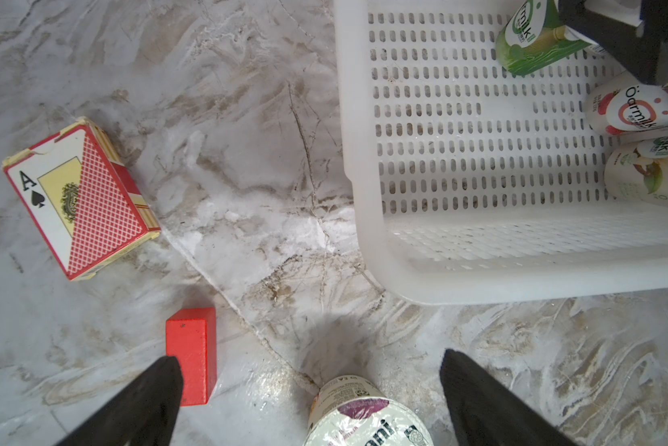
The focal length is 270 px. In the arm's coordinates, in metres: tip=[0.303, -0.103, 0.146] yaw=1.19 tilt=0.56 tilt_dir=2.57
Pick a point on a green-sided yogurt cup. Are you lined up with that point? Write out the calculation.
Green-sided yogurt cup: pixel (532, 24)
Going straight down, the gripper lands at: (293, 291)
Gap right in the picture ≈ 0.175 m
Gap up in the picture ≈ 0.190 m
Picture right, in the arm's axes = (cos(yaw), sin(yaw)) = (cos(1.19), sin(1.19)) = (0.372, 0.928)
Picture up, in the arm's axes = (-sin(yaw), cos(yaw)) = (-0.928, 0.372)
Move = gap right × picture right + gap up × picture up = 0.175 × (0.372, 0.928) + 0.190 × (-0.928, 0.372) = (-0.111, 0.233) m
Goal = tip + move = (0.303, -0.103) + (-0.111, 0.233) = (0.192, 0.130) m
Length of the move = √((-0.111)² + 0.233²) = 0.258 m
Lined up (within 0.02 m)? 0.258 ≥ 0.02, so no
